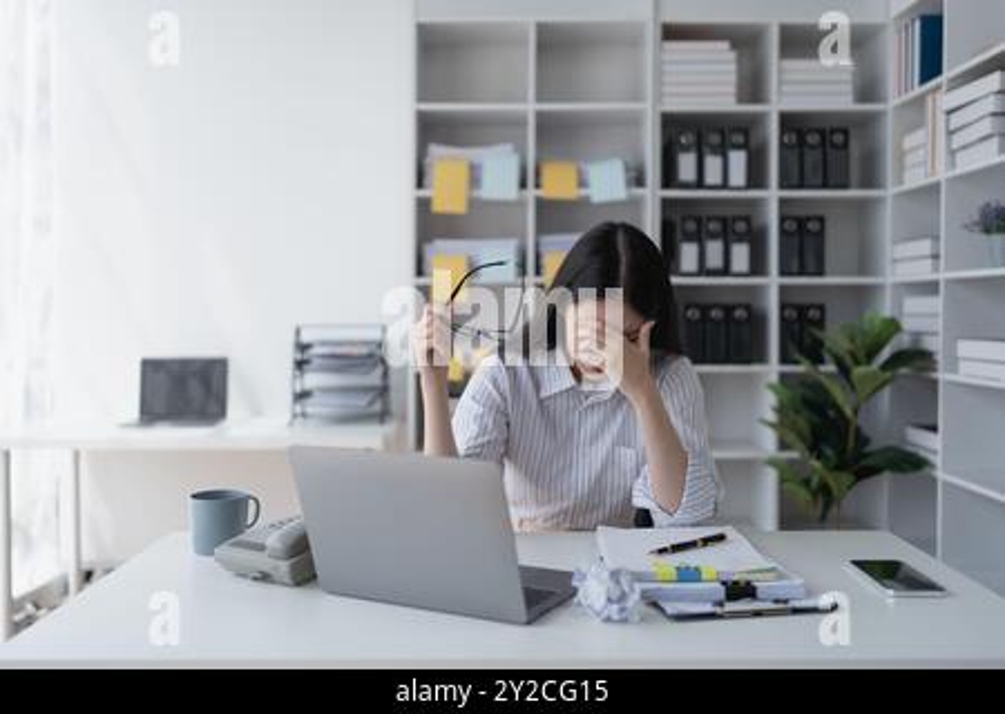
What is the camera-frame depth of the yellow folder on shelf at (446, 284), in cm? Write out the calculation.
Edges: (445, 254), (445, 302)
True span across the view ≈ 16.2 cm
Apparent span = 302 − 254 = 48 px
Focal length ≈ 960 px
Distance from the camera = focal length × true span ÷ apparent span = 960 × 16.2 ÷ 48 = 324.0 cm
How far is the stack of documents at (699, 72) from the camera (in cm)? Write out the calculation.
Edges: (660, 72), (737, 72)
True span across the view ≈ 26.1 cm
Apparent span = 737 − 660 = 77 px
Distance from the camera = focal length × true span ÷ apparent span = 960 × 26.1 ÷ 77 = 325.4 cm
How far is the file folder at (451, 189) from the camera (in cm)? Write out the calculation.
Edges: (450, 157), (450, 214)
True span across the view ≈ 19.3 cm
Apparent span = 214 − 157 = 57 px
Distance from the camera = focal length × true span ÷ apparent span = 960 × 19.3 ÷ 57 = 325.1 cm
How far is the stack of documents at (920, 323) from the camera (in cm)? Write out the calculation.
Edges: (932, 294), (932, 351)
True span across the view ≈ 18.4 cm
Apparent span = 351 − 294 = 57 px
Distance from the camera = focal length × true span ÷ apparent span = 960 × 18.4 ÷ 57 = 309.9 cm
